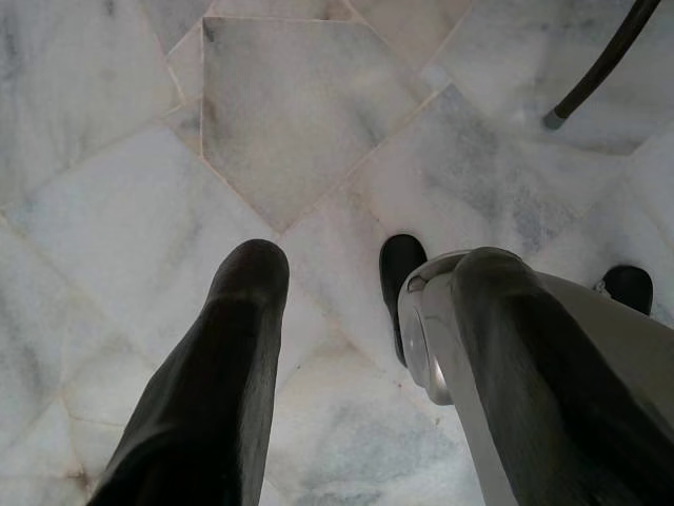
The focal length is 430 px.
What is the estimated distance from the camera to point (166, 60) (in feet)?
2.143

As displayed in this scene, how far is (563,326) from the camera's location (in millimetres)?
70

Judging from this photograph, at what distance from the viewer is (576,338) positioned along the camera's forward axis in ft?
0.221

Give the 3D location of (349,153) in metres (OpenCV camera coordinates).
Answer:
(0.010, -0.142, 0.639)

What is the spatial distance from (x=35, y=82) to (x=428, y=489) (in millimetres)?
875

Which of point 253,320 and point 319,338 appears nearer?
point 253,320

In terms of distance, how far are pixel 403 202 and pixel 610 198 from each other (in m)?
0.295

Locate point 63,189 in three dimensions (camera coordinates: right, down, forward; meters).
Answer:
(-0.439, -0.094, 0.673)

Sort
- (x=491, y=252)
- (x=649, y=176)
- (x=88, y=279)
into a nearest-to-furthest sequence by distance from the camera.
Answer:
(x=491, y=252)
(x=649, y=176)
(x=88, y=279)

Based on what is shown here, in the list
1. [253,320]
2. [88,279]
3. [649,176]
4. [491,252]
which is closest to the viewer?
[253,320]

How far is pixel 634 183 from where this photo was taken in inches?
24.14

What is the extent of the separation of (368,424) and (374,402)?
0.117ft

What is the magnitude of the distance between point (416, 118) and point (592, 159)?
259 millimetres

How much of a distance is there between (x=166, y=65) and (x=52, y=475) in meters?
0.679

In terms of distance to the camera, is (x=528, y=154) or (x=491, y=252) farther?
(x=528, y=154)

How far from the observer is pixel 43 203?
2.219ft

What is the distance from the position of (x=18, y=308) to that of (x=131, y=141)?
1.070 feet

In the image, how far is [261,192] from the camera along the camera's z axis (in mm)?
648

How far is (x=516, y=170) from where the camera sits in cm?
62.4

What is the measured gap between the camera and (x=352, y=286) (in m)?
0.643

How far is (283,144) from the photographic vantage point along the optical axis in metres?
0.644

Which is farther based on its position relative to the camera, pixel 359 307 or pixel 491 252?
pixel 359 307

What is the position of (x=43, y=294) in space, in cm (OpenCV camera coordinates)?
(-47.7, 7.4, 68.0)
